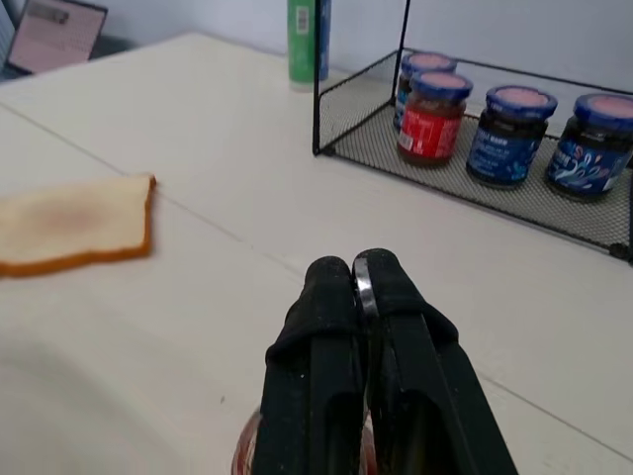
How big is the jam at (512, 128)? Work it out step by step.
True size ≈ 9.3 cm
Edges: (495, 187), (525, 87)
Size in the image = √((525 − 495)² + (187 − 87)²) = 104 px
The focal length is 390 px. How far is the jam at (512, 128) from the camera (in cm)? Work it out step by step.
Depth = focal length × true size / size in the image = 390 × 9.3 / 104 = 34.9 cm
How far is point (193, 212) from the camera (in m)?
0.340
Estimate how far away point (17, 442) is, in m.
0.193
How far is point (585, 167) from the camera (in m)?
0.338
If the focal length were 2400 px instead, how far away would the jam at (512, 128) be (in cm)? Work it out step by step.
Depth = focal length × true size / size in the image = 2400 × 9.3 / 104 = 214.6 cm
